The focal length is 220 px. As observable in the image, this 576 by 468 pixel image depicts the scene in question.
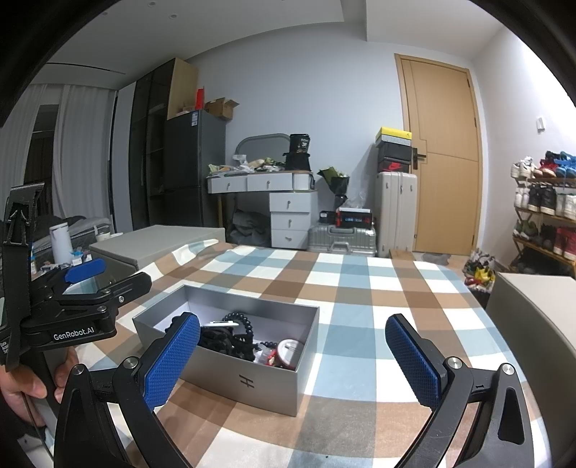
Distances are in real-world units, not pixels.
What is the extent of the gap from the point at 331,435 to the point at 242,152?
2372 millimetres

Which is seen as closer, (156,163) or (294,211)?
(294,211)

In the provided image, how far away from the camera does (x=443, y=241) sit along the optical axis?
1.905 metres

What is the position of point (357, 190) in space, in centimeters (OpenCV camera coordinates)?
(61.1, -57.5, 201.9)

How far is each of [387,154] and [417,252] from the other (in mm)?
1059

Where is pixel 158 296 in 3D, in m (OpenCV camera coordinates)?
(-0.256, 0.088, 0.357)

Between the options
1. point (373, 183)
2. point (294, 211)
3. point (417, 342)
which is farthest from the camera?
point (373, 183)

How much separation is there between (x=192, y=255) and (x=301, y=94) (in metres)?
2.087

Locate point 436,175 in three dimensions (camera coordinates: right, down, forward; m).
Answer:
(1.388, -0.729, 1.758)

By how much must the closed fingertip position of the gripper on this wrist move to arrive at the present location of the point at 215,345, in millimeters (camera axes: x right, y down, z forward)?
(-77, 56, 63)

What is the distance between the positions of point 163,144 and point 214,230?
1916 mm

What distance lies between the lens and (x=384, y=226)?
5.094 ft

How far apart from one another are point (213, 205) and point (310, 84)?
5.233 ft

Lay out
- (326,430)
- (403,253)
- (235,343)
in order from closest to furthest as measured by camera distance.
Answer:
(326,430)
(235,343)
(403,253)

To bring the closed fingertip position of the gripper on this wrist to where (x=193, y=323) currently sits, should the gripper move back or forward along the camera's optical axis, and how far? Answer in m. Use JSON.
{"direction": "back", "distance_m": 0.030}

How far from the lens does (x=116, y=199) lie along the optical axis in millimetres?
2303

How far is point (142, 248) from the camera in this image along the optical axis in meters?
0.504

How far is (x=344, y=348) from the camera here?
0.809ft

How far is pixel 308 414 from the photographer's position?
0.517 ft

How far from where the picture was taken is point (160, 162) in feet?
6.700

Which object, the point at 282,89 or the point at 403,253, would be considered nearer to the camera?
the point at 403,253

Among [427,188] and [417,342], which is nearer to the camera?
[417,342]

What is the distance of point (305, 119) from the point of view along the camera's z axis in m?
1.927

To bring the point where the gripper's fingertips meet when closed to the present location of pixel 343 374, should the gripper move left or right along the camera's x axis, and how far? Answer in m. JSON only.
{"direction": "right", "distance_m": 0.052}

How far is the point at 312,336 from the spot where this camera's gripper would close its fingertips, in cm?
7.4

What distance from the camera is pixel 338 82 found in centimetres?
172.5

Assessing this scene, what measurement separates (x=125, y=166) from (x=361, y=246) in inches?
116.11
